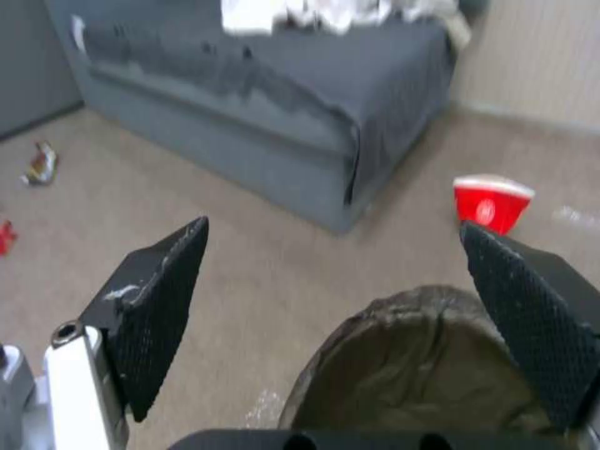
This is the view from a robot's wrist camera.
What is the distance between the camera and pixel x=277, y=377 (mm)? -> 516 mm.
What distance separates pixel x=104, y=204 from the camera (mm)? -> 881 mm.
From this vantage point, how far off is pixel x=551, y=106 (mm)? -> 998 mm.
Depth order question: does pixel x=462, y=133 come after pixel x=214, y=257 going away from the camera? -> Yes.
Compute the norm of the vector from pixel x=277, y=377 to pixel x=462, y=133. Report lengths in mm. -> 876 mm.
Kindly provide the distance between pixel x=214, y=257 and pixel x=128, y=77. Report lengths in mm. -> 626 mm.
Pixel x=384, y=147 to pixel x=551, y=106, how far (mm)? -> 756 mm.
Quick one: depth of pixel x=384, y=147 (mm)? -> 645 mm.
